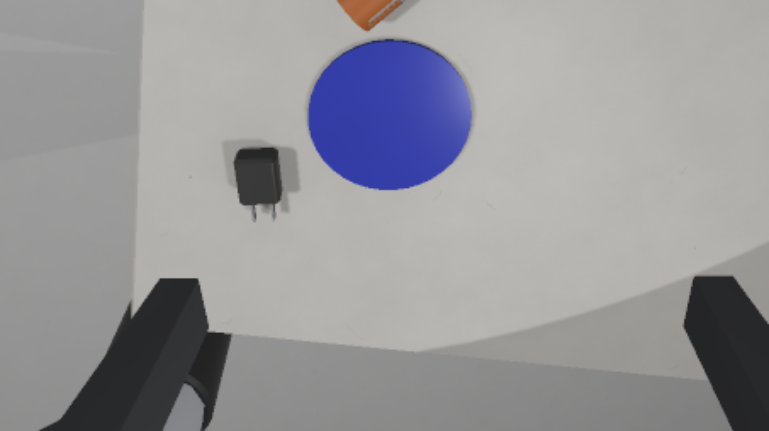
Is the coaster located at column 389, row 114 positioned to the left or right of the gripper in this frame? left
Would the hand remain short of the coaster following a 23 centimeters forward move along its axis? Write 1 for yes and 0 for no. 1
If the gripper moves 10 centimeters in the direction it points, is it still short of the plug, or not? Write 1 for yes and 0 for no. 1
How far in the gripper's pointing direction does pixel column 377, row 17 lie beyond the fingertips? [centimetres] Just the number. 26.2
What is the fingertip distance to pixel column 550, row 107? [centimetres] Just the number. 32.5
